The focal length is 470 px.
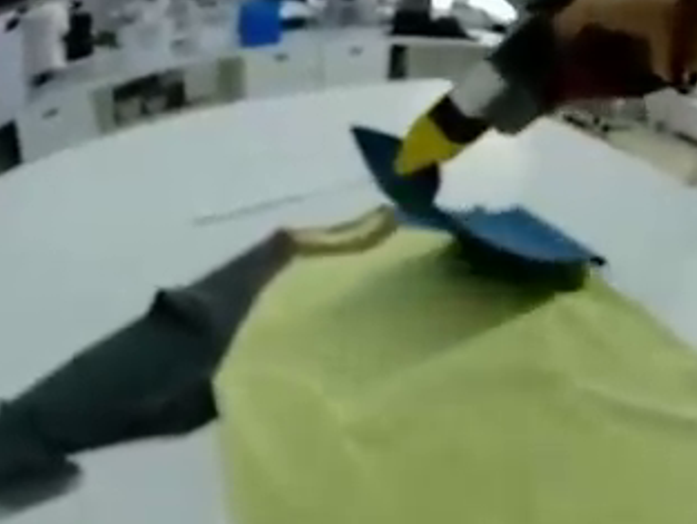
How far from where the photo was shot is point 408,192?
31.4cm

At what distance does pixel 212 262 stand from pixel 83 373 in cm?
16.6

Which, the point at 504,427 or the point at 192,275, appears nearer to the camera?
the point at 504,427

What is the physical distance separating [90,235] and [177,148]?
0.959 ft

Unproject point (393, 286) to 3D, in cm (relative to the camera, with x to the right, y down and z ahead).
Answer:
(3.7, 2.0, 38.8)

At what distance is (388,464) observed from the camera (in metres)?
0.245

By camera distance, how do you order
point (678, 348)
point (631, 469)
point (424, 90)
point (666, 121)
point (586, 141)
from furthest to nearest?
point (666, 121) > point (424, 90) > point (586, 141) > point (678, 348) > point (631, 469)

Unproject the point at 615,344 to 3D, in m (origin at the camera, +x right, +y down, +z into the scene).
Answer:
(0.204, 0.060, 0.317)

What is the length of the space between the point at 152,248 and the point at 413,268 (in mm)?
277

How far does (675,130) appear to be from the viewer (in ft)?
11.948

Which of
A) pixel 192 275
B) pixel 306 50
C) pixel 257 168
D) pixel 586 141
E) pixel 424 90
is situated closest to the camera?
pixel 192 275

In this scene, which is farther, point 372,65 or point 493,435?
point 372,65

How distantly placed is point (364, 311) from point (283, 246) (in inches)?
4.87

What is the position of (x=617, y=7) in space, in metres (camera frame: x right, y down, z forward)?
(0.125, -0.142, 0.193)

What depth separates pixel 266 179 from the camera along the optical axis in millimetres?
610

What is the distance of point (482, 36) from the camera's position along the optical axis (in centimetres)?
268.9

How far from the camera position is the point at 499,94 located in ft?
0.777

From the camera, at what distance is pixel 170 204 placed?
572mm

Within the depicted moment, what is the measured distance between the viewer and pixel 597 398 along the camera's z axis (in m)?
0.272

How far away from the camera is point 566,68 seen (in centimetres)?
22.4

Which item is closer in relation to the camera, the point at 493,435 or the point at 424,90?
the point at 493,435

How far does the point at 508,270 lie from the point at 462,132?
0.183 meters

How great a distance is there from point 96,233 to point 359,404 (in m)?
0.426
